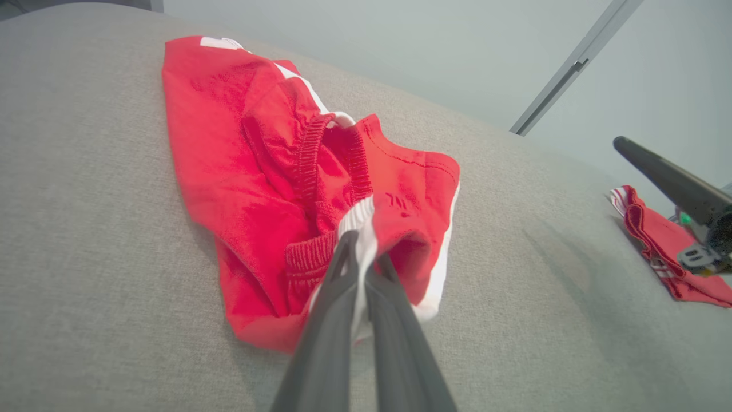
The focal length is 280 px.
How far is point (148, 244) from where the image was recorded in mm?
161

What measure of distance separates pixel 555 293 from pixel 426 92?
65.3cm

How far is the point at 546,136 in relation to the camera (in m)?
0.871

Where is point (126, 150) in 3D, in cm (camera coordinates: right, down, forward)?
(-16.5, -4.8, 19.0)

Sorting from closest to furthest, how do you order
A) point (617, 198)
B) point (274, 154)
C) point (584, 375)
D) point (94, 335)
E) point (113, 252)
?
point (94, 335)
point (113, 252)
point (274, 154)
point (584, 375)
point (617, 198)

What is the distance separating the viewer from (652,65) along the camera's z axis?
704 mm

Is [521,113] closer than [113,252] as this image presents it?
No

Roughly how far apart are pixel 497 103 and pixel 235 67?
762 mm

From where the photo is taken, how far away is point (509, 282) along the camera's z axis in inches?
9.55

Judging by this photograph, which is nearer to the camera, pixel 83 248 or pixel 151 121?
pixel 83 248

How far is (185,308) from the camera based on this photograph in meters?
0.151

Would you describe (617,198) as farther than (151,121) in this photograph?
Yes

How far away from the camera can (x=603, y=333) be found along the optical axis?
25.2cm

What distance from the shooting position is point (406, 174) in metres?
0.264

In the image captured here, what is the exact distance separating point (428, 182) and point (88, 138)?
10.27 inches

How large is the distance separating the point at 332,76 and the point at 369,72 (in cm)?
39.3

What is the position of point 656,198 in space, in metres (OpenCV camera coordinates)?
(1.138, -0.082, 1.049)

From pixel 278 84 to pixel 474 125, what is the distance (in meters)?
0.331

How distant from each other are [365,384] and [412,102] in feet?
1.223

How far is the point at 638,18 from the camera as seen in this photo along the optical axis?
2.050ft

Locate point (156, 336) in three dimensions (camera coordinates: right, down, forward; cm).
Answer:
(-10.7, 6.0, 14.1)

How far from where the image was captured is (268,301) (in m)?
0.157

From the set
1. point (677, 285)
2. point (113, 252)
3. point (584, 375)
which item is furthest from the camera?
point (677, 285)
